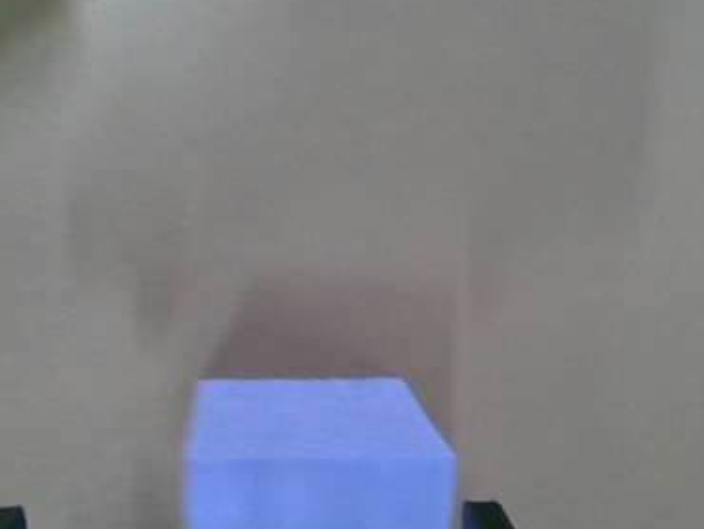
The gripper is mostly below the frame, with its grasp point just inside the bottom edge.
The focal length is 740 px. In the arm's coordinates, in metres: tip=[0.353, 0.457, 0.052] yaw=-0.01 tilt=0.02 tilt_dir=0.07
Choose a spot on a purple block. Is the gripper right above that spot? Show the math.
Purple block: pixel (320, 478)
Going straight down, the gripper lands at: (245, 516)
Offset right in the picture: about 0.017 m
Offset up in the picture: about 0.011 m
Picture right, in the arm's axes = (cos(yaw), sin(yaw)) = (cos(-0.01), sin(-0.01)) = (1.000, -0.010)
Picture up, in the arm's axes = (-sin(yaw), cos(yaw)) = (0.010, 1.000)
Move = offset right * picture right + offset up * picture up = 0.017 * (1.000, -0.010) + 0.011 * (0.010, 1.000) = (0.017, 0.011) m
New position = tip + move = (0.353, 0.457) + (0.017, 0.011) = (0.370, 0.468) m
Distance to move = sqrt(0.017^2 + 0.011^2) = 0.02025 m
Lined up (within 0.02 m)? 0.02025 >= 0.02, so no
